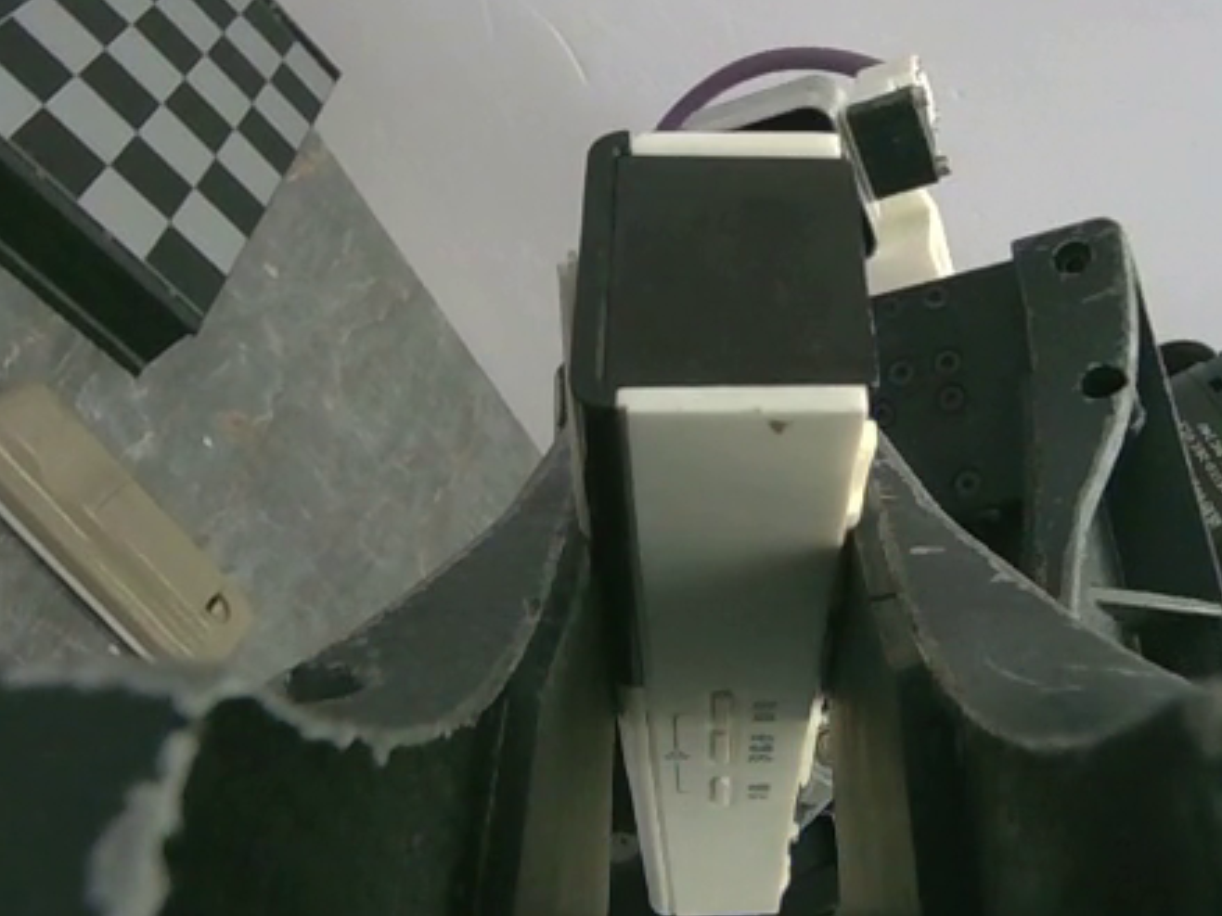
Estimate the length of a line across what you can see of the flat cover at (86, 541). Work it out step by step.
True size ≈ 4.3 cm
Opposite edges: (55, 571), (144, 488)
Apparent size = √((144 − 55)² + (571 − 488)²) = 122 px
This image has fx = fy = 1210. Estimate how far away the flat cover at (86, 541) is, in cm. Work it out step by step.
Depth = focal length × true size / apparent size = 1210 × 4.3 / 122 = 42.6 cm
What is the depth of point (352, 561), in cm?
59.3
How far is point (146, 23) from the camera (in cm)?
61.8
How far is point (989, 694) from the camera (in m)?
0.068
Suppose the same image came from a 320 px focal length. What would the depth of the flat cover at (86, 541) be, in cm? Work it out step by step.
Depth = focal length × true size / apparent size = 320 × 4.3 / 122 = 11.3 cm
